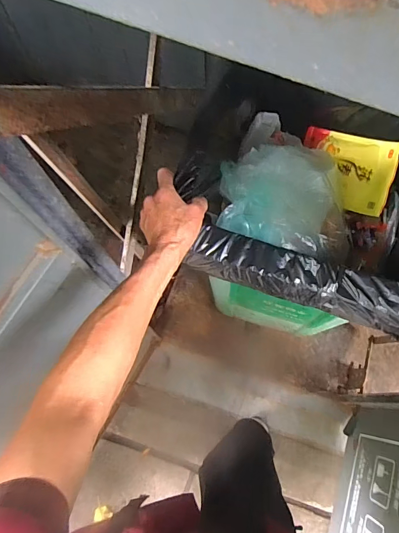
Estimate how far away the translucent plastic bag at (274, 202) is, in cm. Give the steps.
Endpoints: (217, 218), (344, 219)
Physical size ≈ 24.0 cm
Size in the image = √((344 - 217)² + (219 - 218)²) = 127 px
Focal length ≈ 370 px
Distance = focal length · physical size / size in the image = 370 · 24.0 / 127 = 69.9 cm
